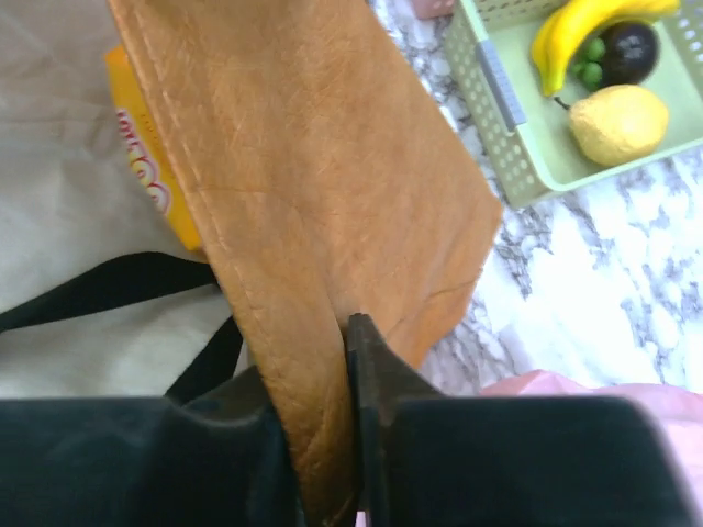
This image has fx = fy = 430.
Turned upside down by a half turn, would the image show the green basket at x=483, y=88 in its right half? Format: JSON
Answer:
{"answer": "no"}
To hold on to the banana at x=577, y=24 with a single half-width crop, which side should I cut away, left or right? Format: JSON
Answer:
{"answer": "left"}
